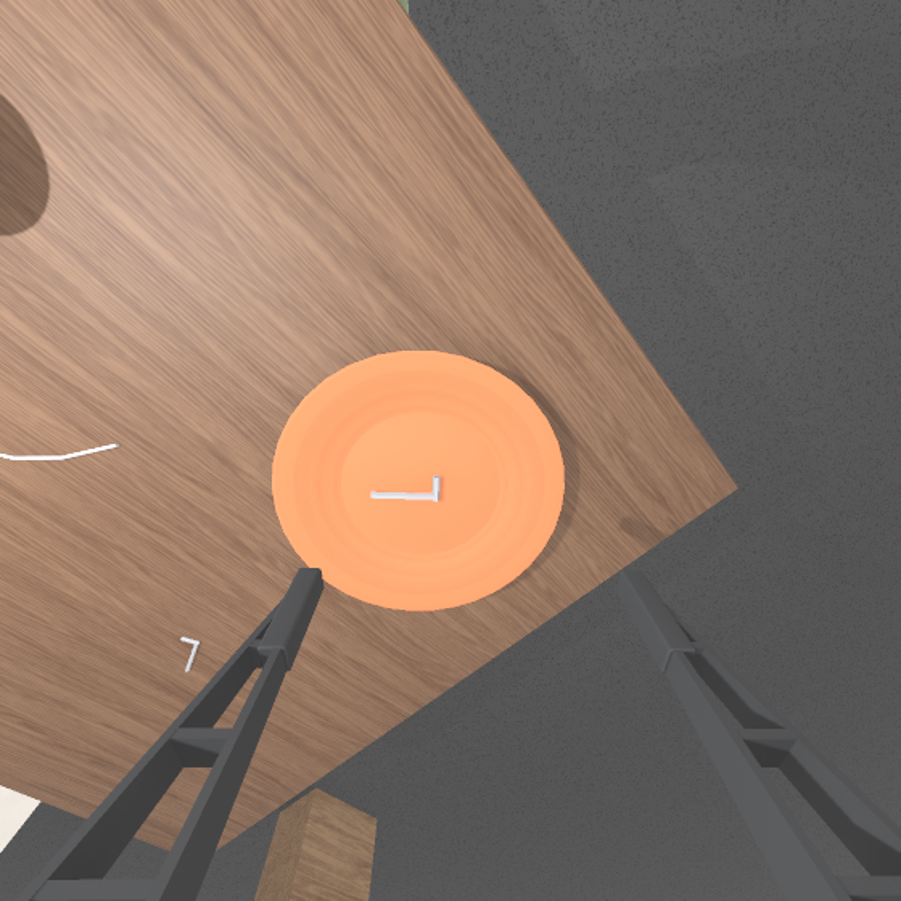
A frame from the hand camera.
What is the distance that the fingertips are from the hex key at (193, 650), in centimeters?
~42 cm.
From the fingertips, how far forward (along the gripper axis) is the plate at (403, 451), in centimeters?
~20 cm.
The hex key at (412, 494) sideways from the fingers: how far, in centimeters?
4 cm left.
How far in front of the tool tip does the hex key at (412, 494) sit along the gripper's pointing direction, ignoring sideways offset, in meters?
~0.19 m.
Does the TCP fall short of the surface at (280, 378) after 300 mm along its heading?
No.
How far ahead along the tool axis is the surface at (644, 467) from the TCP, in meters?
~0.21 m.
